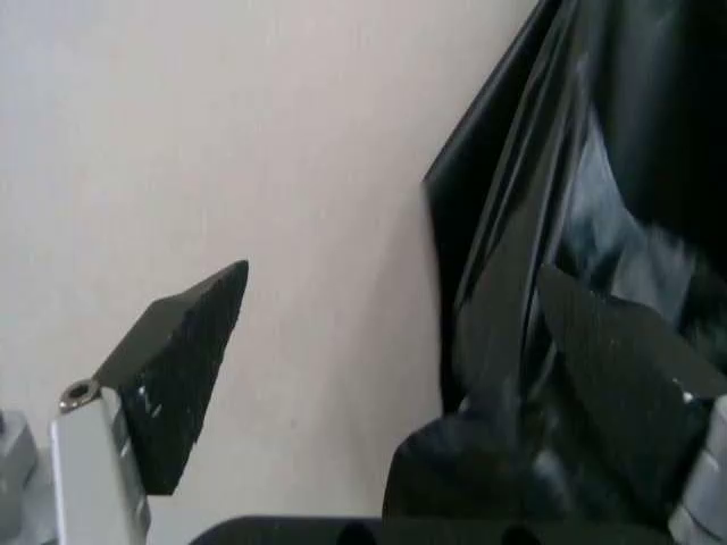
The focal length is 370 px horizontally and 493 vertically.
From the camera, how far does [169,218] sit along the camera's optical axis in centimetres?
27.3

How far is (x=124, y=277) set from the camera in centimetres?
28.5

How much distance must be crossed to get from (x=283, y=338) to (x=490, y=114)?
0.215 metres

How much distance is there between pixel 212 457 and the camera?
367 mm

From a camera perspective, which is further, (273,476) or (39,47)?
(273,476)

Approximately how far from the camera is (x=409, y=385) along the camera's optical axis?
0.368 m

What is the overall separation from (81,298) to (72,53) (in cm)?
13.8

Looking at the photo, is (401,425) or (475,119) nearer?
(475,119)

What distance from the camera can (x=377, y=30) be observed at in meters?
0.244

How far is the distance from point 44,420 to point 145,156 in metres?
0.216

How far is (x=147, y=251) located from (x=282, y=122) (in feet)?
0.425

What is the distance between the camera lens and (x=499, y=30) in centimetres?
25.4

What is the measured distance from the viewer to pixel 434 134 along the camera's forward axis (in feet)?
0.903

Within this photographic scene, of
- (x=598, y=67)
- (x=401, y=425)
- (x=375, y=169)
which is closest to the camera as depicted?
(x=598, y=67)

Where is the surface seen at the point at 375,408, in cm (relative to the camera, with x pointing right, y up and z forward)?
(1.4, -10.3, 37.3)

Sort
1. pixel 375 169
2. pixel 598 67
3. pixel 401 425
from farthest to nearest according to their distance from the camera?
1. pixel 401 425
2. pixel 375 169
3. pixel 598 67

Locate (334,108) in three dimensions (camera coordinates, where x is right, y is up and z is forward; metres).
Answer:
(-0.019, 0.087, 0.259)

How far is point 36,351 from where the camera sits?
0.298 metres

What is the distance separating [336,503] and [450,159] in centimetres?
31.8

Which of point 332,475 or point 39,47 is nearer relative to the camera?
point 39,47

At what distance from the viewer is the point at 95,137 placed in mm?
245

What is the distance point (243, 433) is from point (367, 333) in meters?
0.147

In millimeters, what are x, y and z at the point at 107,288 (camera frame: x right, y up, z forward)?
(-200, -9, 286)
